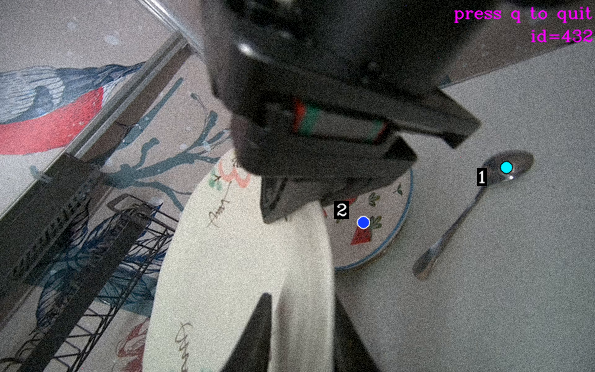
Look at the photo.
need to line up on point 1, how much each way right: 225 millimeters, then up: 2 millimeters
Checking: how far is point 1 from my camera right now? ~220 millimeters
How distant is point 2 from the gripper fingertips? ~220 millimeters
